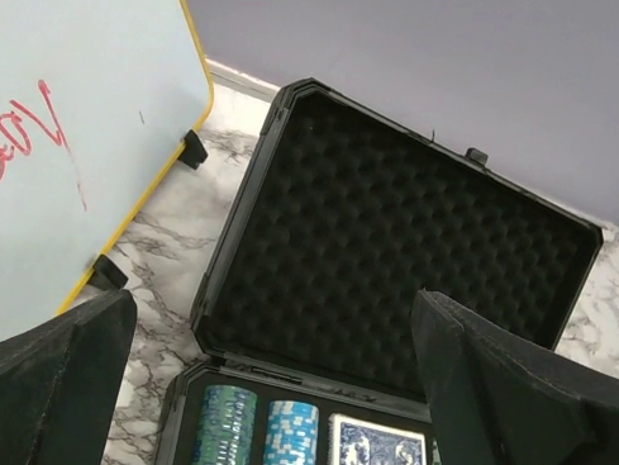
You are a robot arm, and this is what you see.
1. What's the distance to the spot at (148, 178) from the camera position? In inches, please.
16.3 in
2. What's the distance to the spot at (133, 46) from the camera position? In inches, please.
14.7 in
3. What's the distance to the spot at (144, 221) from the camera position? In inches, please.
17.2 in
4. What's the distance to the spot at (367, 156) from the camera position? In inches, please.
15.4 in
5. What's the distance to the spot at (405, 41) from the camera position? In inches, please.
21.8 in
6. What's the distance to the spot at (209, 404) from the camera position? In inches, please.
13.3 in
